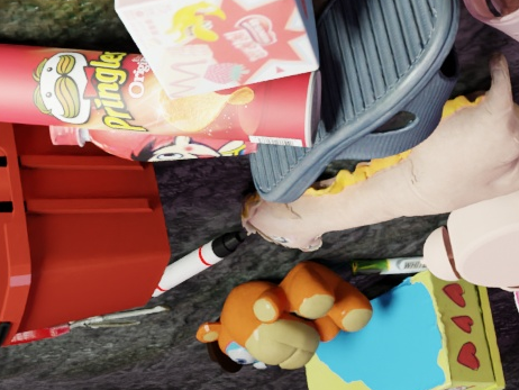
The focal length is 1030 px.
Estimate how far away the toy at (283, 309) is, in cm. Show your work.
Endpoints: (215, 360), (342, 278)
Real size ~ 14.7 cm
Size in the image = sqrt((342 - 215)**2 + (360 - 278)**2) = 151 px
Depth = focal length * real size / size in the image = 1030 * 14.7 / 151 = 100.3 cm
